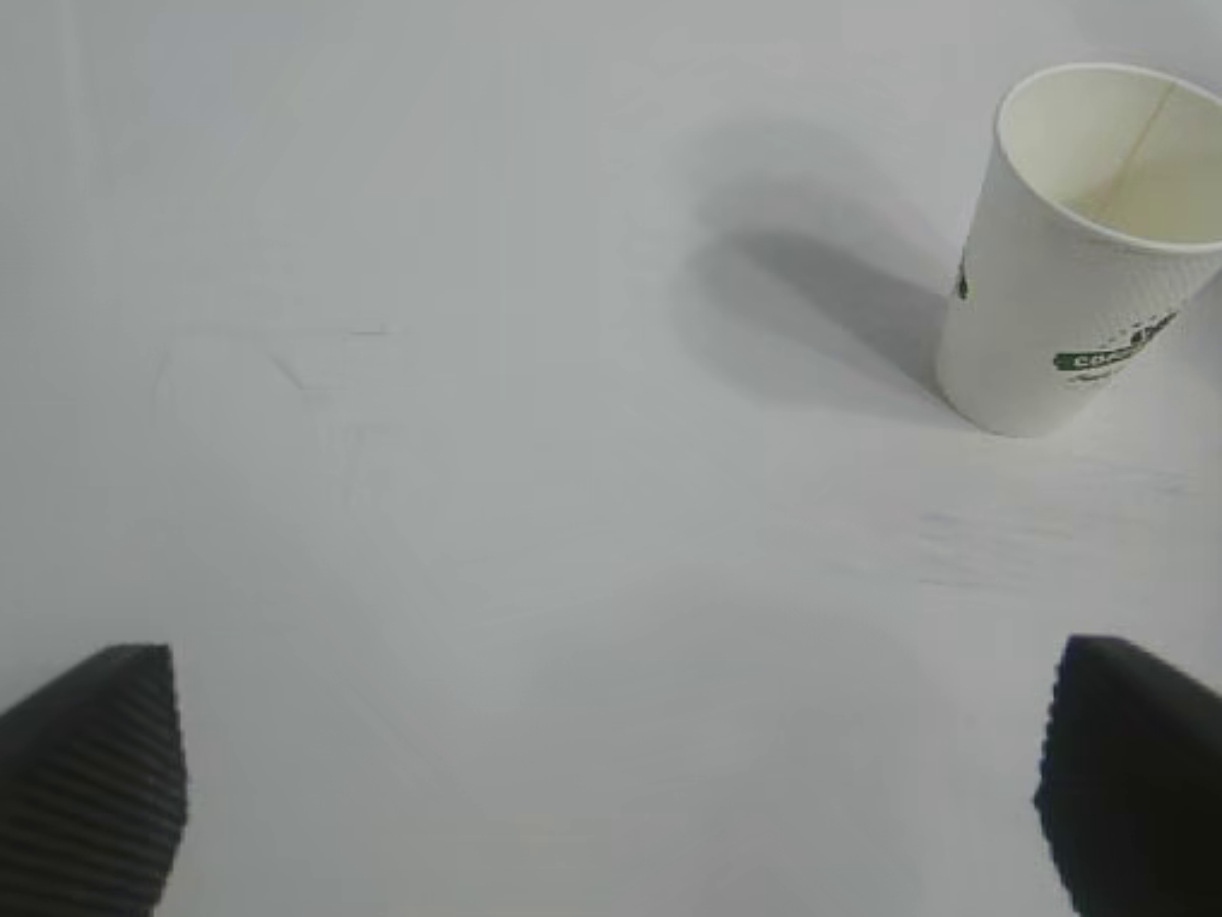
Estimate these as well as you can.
**Question:** Before I do anything, I need to know how wide the cup near <1126, 179> is.
**Answer:** Looks like 8.2 cm.

